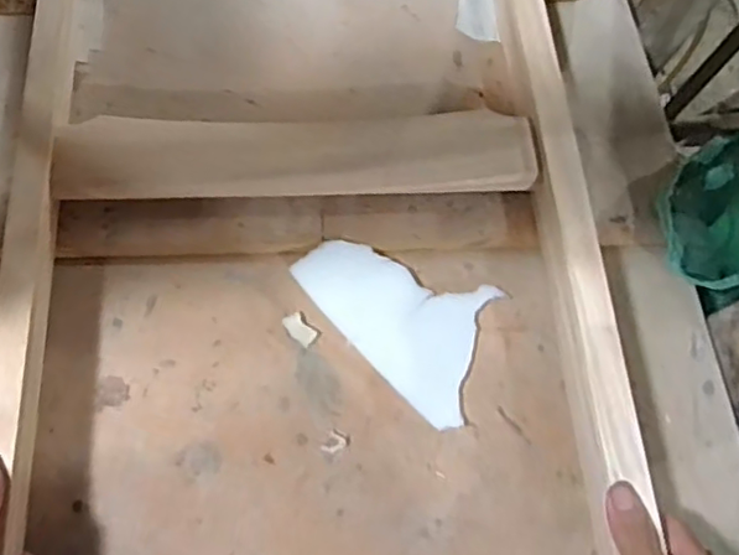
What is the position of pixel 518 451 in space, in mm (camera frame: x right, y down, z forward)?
(123, 144, 661)

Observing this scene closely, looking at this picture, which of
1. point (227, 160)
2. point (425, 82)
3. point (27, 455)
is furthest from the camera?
point (425, 82)

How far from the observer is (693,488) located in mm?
665

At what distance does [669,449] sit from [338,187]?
360 millimetres

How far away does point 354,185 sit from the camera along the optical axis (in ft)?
2.134

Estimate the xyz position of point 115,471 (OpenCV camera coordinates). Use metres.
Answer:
(-0.217, 0.161, 0.604)

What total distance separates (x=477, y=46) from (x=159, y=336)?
0.446 m

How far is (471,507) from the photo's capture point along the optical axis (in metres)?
0.639

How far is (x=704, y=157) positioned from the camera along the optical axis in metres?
0.743

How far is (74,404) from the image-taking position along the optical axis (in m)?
0.615

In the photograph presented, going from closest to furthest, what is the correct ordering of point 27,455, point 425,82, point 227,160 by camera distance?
1. point 27,455
2. point 227,160
3. point 425,82

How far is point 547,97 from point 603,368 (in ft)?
0.797

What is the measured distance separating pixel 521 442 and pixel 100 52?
55.9cm

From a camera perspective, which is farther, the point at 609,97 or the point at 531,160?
the point at 609,97

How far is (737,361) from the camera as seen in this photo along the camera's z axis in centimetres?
70.1

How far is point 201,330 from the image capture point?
25.54 inches

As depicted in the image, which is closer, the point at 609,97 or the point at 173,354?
the point at 173,354

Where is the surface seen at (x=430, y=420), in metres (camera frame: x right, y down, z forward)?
(0.049, 0.120, 0.654)

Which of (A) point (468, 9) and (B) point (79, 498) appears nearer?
(B) point (79, 498)

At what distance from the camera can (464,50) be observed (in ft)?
2.439

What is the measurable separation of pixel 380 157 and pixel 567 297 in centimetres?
20.0

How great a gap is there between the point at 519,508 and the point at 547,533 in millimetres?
27

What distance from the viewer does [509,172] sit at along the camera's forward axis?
65.5 centimetres
